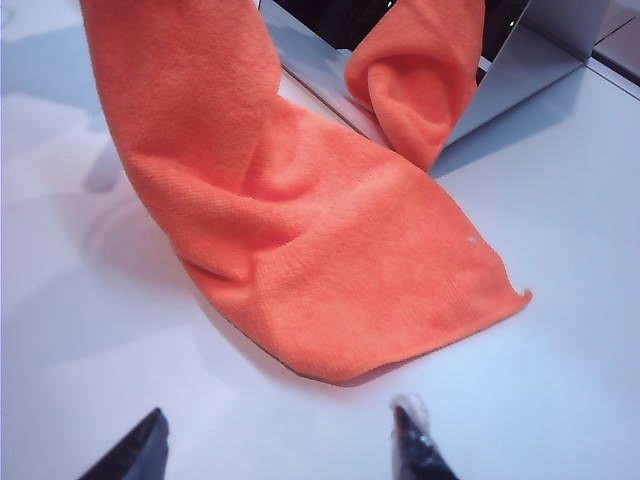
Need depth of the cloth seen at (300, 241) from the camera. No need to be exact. Roughly 25 cm from the viewpoint.
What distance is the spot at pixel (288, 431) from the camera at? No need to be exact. Around 23 cm.
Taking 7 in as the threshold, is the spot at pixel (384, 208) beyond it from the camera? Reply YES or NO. YES
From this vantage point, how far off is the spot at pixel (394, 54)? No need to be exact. 30 cm.
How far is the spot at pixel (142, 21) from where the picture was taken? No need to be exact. About 19 cm from the camera.
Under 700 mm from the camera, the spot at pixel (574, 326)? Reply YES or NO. YES
